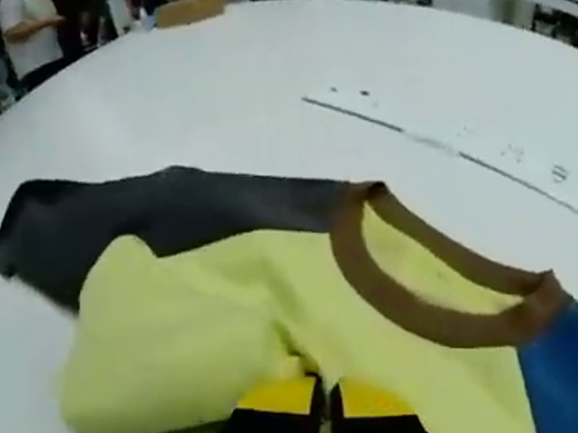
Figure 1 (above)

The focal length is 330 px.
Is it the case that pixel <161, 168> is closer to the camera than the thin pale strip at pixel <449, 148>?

Nope

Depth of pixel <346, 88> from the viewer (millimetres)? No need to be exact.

It's 317 millimetres away.

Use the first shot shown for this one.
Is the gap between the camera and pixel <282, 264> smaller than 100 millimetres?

Nope

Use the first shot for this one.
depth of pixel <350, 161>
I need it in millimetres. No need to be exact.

231 millimetres.

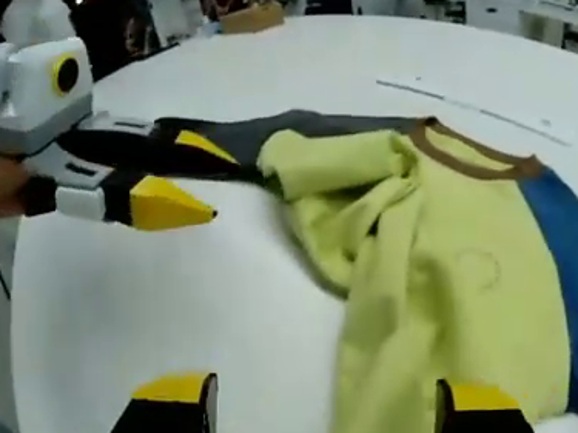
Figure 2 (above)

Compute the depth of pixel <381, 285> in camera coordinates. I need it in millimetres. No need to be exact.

The camera is 160 millimetres from pixel <381, 285>.

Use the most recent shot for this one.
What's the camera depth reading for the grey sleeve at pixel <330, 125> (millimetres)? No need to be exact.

348 millimetres or so.

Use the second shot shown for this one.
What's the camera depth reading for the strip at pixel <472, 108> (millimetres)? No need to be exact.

Roughly 330 millimetres from the viewpoint.

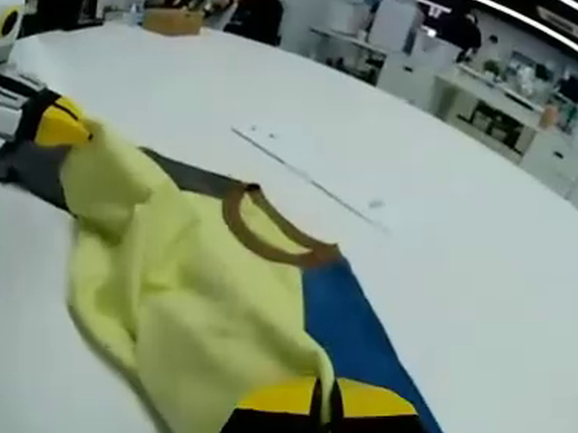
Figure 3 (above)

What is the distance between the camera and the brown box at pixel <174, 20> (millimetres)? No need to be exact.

Approximately 1028 millimetres.

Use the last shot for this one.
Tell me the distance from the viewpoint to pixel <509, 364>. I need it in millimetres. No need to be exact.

231 millimetres from the camera.

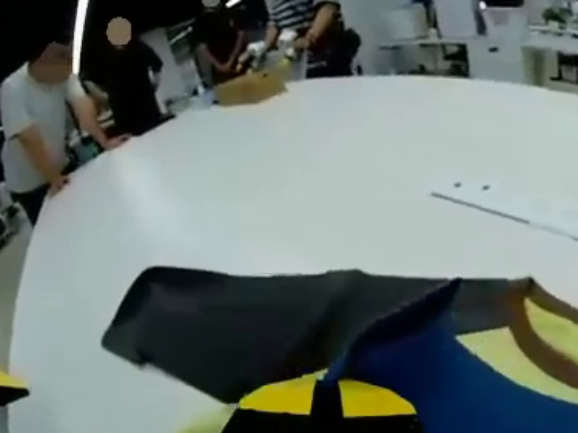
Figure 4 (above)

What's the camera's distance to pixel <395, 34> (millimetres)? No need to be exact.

About 2126 millimetres from the camera.

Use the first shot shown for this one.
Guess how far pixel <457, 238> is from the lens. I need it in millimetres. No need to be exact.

Around 166 millimetres.

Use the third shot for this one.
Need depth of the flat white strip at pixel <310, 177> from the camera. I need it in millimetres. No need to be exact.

That's 410 millimetres.

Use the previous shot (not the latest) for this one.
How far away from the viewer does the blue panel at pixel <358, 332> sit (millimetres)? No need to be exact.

Its depth is about 239 millimetres.

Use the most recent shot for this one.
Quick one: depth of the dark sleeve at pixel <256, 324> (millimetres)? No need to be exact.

Somewhere near 258 millimetres.

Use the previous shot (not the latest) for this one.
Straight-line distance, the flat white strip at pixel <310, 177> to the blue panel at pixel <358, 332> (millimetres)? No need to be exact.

approx 221 millimetres

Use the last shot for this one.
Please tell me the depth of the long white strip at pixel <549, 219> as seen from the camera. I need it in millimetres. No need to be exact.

253 millimetres, roughly.

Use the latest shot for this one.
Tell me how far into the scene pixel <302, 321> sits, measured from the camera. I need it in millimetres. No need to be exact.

Around 247 millimetres.

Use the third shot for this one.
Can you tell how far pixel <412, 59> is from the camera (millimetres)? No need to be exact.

Maybe 1954 millimetres.

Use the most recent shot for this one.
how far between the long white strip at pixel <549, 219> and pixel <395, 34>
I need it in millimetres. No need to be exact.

Best guess: 2395 millimetres.

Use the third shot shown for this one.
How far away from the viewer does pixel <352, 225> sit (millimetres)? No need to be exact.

Around 349 millimetres.

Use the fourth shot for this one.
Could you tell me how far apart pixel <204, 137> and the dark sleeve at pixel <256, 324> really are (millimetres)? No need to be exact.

Roughly 735 millimetres.

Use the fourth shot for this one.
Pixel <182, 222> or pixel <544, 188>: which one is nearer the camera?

Pixel <544, 188> is nearer the lens.

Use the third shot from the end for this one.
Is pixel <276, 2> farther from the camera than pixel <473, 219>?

Yep

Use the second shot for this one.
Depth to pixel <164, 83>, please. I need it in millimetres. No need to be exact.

Maybe 746 millimetres.

